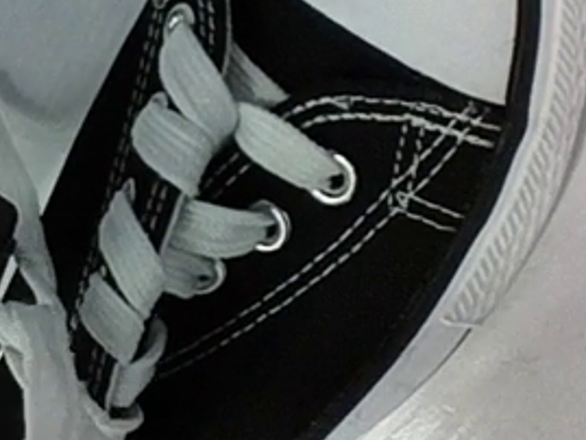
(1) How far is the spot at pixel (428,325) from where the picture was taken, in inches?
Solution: 5.1
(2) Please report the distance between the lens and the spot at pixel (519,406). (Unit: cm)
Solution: 14.5
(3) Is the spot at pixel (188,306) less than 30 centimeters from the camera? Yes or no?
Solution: yes
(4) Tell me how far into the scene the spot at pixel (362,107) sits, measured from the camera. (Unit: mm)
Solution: 119
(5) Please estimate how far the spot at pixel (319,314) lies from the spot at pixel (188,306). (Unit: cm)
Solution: 2.6
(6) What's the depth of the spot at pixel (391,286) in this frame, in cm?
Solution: 12.7
